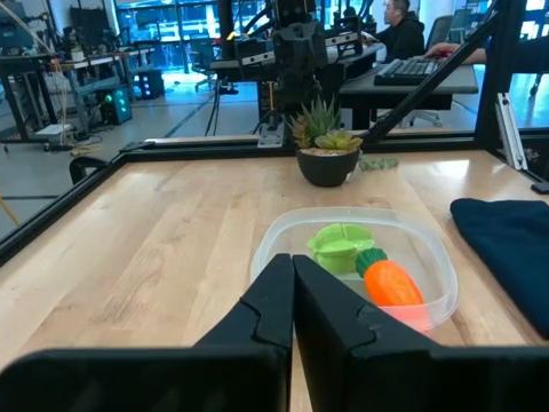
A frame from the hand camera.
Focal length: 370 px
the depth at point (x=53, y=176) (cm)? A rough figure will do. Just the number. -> 326
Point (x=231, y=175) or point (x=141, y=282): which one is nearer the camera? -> point (x=141, y=282)
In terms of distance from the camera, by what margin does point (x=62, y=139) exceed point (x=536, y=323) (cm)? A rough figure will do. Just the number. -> 376
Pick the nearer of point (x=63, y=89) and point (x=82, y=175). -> point (x=82, y=175)
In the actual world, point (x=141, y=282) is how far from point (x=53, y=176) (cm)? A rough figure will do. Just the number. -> 343
